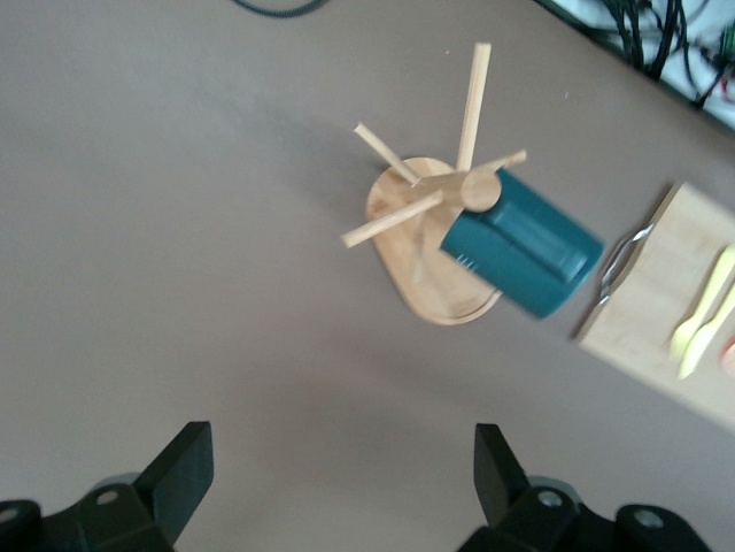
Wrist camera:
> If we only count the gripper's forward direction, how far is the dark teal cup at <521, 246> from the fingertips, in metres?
0.139
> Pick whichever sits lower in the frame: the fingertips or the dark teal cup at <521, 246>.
The fingertips
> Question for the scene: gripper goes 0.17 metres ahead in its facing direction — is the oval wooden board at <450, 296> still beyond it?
Yes
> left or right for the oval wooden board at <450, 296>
right
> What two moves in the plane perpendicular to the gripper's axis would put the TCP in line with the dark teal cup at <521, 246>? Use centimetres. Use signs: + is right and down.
11.0, -7.3
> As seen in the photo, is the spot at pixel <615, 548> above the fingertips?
No
